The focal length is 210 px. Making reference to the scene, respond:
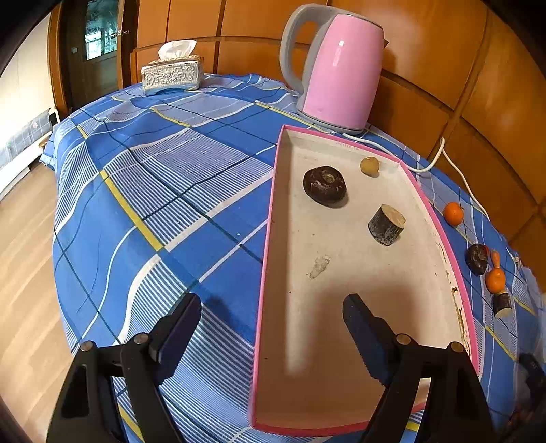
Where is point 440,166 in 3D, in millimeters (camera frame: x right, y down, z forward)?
(428, -179, 381)

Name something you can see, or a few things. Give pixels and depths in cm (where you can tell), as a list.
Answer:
- dark round fruit (324,185): 18.6 cm
- small yellowish fruit (370,166): 24.8 cm
- pink-rimmed tray (273,218)
- tissue box (170,73): 38.1 cm
- pink kettle (337,68): 24.9 cm

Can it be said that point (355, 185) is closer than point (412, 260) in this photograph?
No

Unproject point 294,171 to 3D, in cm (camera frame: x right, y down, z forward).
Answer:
(2.6, -7.4, 23.0)

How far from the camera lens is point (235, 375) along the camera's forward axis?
0.349 feet

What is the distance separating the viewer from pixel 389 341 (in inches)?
2.68

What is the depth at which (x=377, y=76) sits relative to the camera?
0.26 m

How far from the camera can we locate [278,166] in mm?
208

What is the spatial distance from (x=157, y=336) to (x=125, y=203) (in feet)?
0.50

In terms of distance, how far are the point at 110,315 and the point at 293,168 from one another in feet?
0.83

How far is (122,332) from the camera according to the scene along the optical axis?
14.0cm

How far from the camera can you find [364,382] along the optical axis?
0.11 meters

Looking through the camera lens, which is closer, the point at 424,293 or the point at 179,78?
the point at 424,293

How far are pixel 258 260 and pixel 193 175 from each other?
0.12 metres

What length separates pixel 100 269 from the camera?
0.15 metres

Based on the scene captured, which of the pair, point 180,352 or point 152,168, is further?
point 152,168

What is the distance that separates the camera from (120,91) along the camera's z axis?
0.45 meters

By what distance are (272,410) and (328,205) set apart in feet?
0.60
